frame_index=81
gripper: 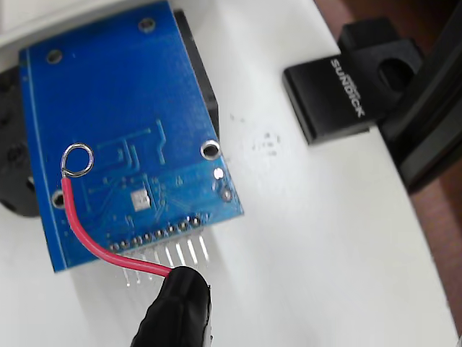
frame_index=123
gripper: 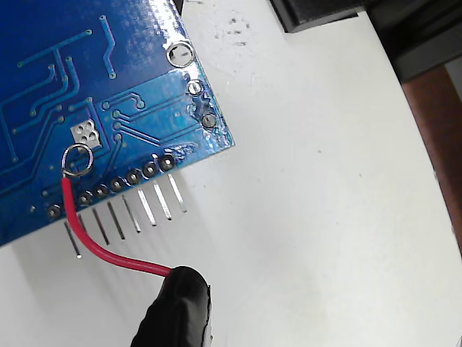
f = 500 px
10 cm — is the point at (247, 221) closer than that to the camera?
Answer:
no
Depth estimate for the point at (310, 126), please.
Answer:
around 23.2 cm
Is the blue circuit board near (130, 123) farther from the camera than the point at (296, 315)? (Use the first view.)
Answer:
no
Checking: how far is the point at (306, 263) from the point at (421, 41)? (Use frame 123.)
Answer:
around 11.8 cm
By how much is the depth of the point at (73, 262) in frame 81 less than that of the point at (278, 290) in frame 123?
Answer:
3.1 cm
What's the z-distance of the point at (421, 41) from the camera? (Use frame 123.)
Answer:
around 21.1 cm
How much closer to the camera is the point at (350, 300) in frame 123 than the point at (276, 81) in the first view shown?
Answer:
8.2 cm
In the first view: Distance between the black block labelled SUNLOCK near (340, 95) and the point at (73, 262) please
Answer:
around 18.5 cm
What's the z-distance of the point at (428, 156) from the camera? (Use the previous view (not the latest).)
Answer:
around 25.5 cm
